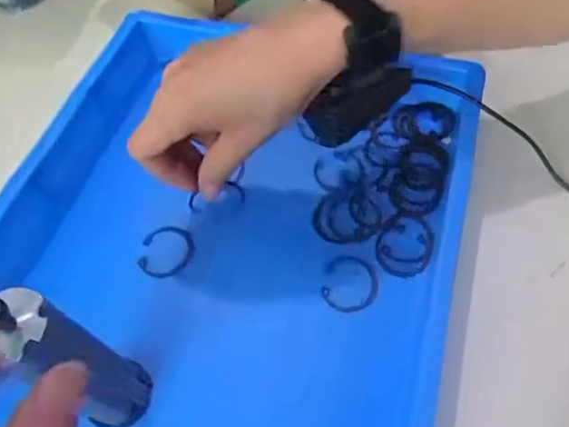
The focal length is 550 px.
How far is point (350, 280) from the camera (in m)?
0.348
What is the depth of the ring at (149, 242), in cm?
36.6
